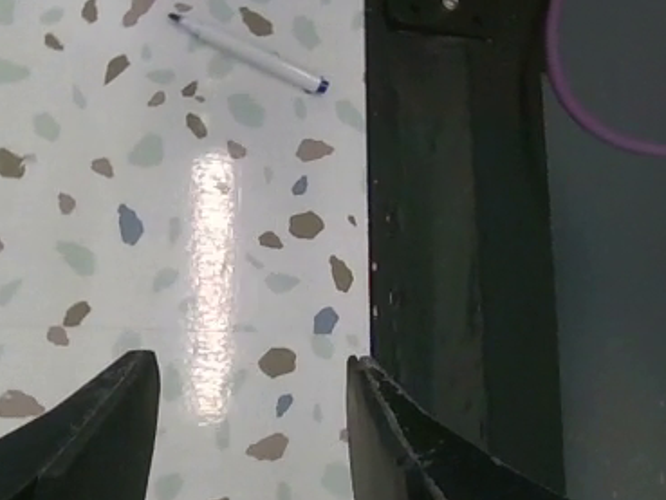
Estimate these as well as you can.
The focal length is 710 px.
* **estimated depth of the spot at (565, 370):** 40.5 cm
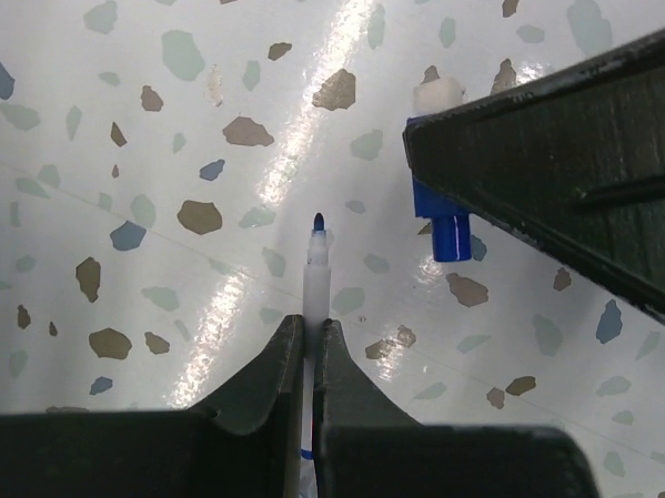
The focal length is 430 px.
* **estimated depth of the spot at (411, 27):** 17.5 cm
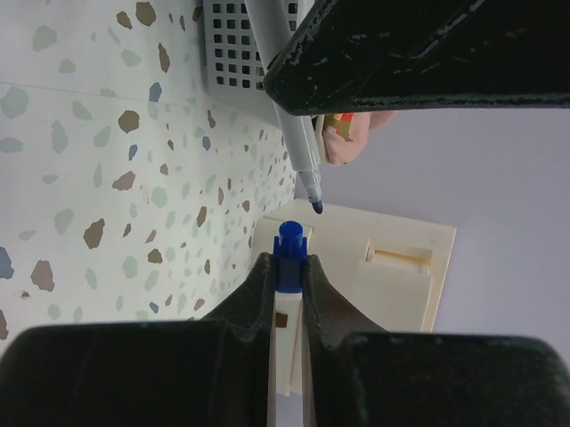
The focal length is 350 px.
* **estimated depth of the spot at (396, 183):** 60.1 cm
